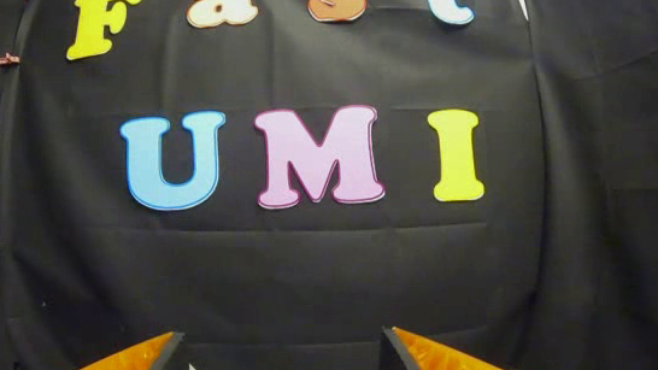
Prompt: If I'm looking through this camera, how far away is the spot at pixel [10, 364]?
(A) 47.7 centimeters (B) 84.2 centimeters
Response: B

Prompt: From this vantage point, how far off is the spot at pixel [510, 84]?
(A) 251.9 centimeters (B) 61.8 centimeters (C) 124.8 centimeters
Response: C

Prompt: From the camera's point of view, which is nearer: the spot at pixel [330, 357] or the spot at pixel [394, 105]?
(A) the spot at pixel [394, 105] (B) the spot at pixel [330, 357]
Response: B

Prompt: How far is the spot at pixel [499, 270] located from the spot at pixel [394, 105]?
(A) 32.1 centimeters (B) 15.7 centimeters (C) 134.7 centimeters (D) 65.8 centimeters
Response: D

